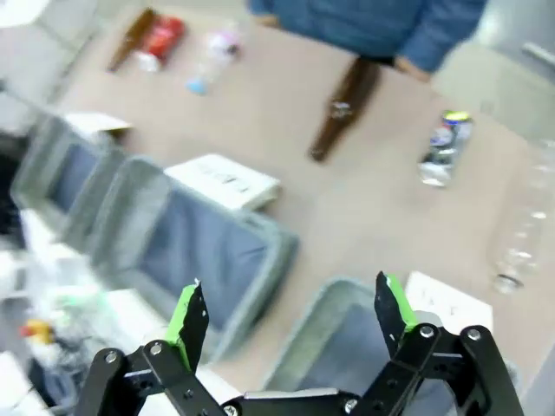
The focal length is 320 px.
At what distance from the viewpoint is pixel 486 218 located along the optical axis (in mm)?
374

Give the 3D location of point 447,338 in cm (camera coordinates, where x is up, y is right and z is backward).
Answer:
(-4.2, 6.1, -9.3)

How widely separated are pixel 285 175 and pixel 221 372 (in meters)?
0.337

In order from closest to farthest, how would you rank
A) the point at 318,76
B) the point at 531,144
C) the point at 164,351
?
the point at 164,351 → the point at 531,144 → the point at 318,76

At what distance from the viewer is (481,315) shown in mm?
327

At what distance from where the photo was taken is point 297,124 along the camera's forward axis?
530 millimetres

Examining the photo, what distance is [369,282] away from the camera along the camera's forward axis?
1.342 feet

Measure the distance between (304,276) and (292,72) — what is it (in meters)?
0.378

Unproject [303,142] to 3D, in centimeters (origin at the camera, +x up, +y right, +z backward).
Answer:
(12.6, 5.2, -51.8)

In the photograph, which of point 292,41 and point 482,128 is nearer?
point 482,128

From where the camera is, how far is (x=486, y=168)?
38.7 centimetres

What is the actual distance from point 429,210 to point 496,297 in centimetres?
16.0

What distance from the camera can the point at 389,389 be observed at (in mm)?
72

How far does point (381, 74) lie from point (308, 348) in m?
0.451

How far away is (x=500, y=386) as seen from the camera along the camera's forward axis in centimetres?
6.2

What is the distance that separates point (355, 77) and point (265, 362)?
18.56 inches

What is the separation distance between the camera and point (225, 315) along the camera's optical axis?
480 mm

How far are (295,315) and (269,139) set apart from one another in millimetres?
299

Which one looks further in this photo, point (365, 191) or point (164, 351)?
point (365, 191)

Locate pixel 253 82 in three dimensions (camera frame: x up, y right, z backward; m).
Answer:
(0.268, -0.036, -0.589)

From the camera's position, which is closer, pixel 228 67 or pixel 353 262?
pixel 353 262

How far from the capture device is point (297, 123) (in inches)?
20.89

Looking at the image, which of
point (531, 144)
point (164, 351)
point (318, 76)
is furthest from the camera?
point (318, 76)
